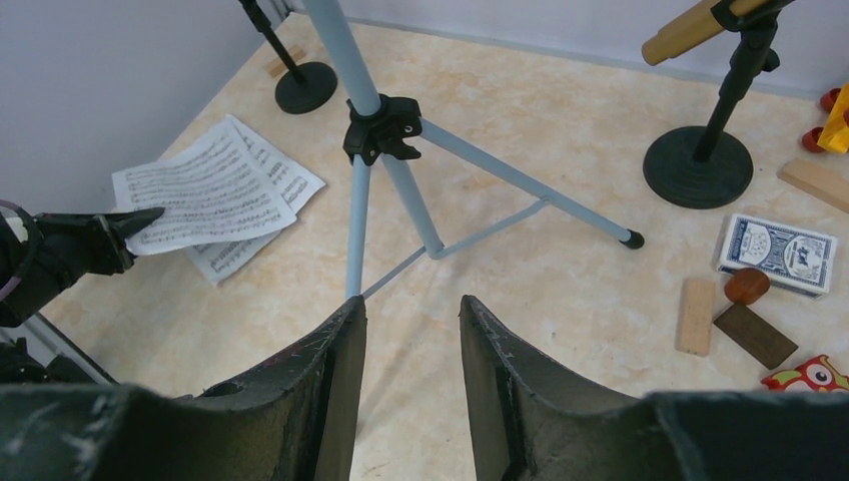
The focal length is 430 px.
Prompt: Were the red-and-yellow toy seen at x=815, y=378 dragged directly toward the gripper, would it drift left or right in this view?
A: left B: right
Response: A

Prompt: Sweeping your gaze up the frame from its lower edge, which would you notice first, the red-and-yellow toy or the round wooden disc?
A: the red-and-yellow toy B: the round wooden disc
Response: A

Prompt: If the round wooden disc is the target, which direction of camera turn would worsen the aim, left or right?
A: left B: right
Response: A

